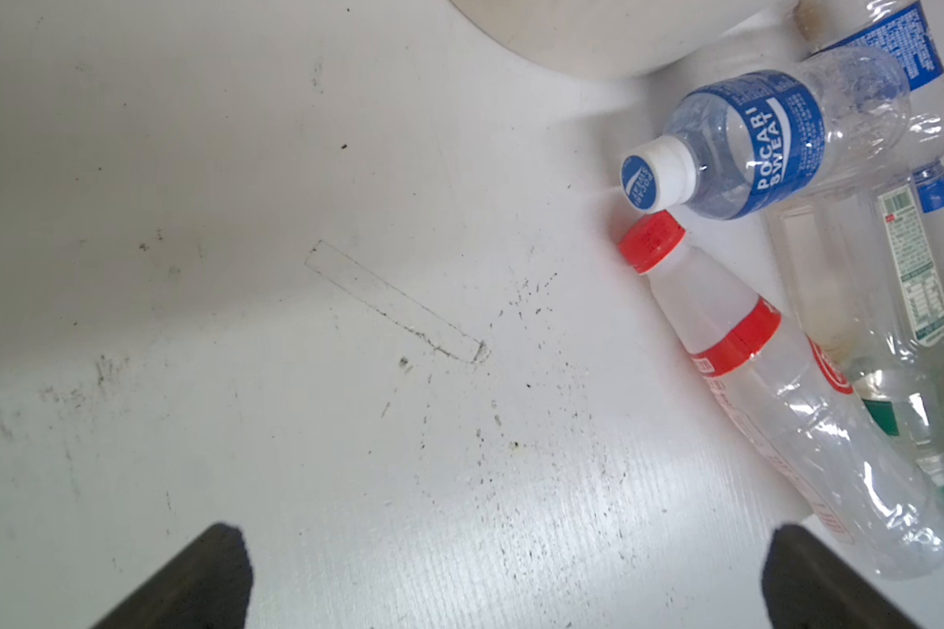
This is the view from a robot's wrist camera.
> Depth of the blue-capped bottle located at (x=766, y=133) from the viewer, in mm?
235
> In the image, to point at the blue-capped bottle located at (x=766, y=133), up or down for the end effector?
up
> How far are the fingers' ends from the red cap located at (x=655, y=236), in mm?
180
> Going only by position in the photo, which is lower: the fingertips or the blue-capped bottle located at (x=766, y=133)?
the fingertips
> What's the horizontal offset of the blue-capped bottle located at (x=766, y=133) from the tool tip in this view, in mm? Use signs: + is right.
+114
